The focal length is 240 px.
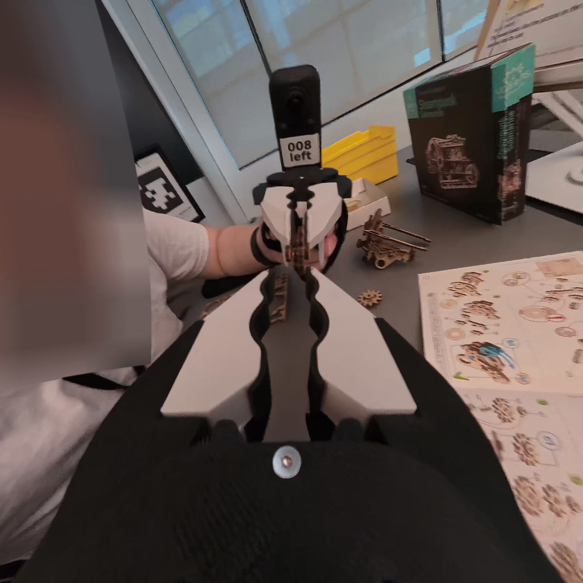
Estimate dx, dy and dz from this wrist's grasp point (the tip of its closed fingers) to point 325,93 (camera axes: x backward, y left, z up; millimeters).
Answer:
(-2320, -344, 1987)

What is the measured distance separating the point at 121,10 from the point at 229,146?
4.079 feet

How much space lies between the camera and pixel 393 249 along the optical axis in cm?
32.2

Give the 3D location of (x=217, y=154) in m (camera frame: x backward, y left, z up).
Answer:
(-2.706, 0.821, 1.513)

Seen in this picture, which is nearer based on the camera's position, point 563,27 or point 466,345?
point 466,345

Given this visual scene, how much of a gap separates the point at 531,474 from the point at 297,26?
10.643 ft

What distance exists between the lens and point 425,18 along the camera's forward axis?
217.8 centimetres

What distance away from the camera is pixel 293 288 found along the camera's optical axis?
404 mm

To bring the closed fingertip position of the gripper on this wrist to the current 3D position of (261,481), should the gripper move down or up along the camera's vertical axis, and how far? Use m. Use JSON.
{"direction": "down", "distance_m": 0.050}

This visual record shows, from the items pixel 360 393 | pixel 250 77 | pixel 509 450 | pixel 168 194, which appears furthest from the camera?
pixel 250 77

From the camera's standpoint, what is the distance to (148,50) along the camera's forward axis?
7.281 ft

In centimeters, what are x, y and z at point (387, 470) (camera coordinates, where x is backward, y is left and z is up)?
(-4.9, -1.9, -3.6)

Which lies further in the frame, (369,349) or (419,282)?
(419,282)

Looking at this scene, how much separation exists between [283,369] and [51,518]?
1.003ft

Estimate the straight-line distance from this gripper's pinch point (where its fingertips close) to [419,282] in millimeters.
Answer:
210

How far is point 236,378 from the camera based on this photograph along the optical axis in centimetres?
7.2

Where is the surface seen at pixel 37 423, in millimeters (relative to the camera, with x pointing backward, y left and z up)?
(-252, 262, -136)

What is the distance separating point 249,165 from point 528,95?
9.590 ft

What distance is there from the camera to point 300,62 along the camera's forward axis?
2.351m

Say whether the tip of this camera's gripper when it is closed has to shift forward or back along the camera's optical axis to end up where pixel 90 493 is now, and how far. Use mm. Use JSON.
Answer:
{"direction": "back", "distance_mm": 104}

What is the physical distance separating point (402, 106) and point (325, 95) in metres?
0.782

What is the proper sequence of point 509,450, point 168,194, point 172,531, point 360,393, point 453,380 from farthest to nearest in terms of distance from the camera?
point 168,194 > point 453,380 > point 509,450 > point 360,393 > point 172,531

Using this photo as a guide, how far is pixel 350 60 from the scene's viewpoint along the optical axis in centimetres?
233.5

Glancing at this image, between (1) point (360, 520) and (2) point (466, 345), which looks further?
(2) point (466, 345)

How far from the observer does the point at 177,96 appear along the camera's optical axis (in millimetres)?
2409

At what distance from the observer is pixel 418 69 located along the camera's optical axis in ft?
7.752
